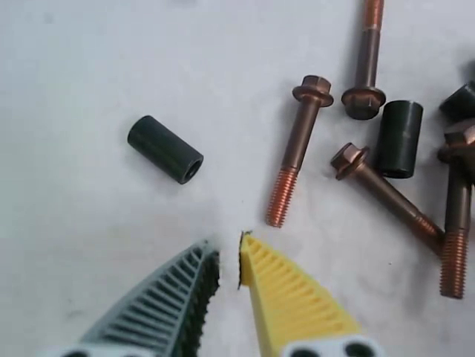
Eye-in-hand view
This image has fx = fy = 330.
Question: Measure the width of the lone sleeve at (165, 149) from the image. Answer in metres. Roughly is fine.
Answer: My estimate is 0.02 m.

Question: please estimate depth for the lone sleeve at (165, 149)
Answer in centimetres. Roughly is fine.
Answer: Estimated at 16 cm.

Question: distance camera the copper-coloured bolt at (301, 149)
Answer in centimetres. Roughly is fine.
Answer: Somewhere near 17 cm.

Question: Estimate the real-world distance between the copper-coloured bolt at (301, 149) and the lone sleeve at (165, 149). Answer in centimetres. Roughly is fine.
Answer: The distance is about 7 cm.

